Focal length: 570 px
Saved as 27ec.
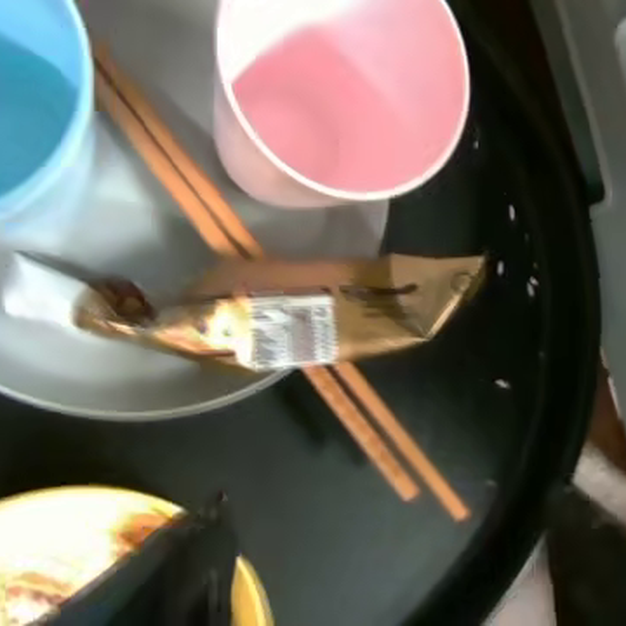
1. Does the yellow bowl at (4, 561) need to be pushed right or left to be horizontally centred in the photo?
Right.
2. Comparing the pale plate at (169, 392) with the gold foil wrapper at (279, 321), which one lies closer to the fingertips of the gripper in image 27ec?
The gold foil wrapper.
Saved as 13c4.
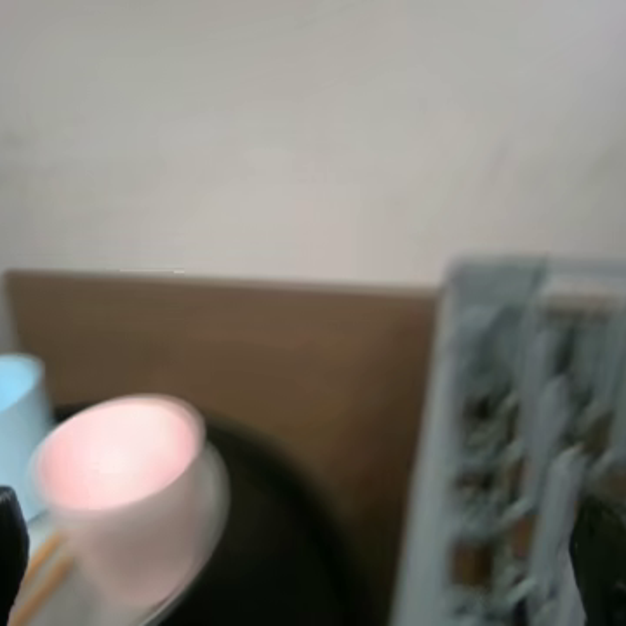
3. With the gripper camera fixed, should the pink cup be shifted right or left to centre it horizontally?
Right.
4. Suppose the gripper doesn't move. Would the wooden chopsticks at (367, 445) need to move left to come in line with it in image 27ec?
No.
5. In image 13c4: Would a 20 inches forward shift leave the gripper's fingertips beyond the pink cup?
Yes.
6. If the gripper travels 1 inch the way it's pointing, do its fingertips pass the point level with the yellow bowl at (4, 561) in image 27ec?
No.
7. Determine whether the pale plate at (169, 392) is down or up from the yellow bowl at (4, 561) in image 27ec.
Up.
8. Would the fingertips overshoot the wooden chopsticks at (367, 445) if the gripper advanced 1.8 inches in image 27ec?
No.
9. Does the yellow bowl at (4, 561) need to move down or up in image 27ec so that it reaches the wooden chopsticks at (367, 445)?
Up.
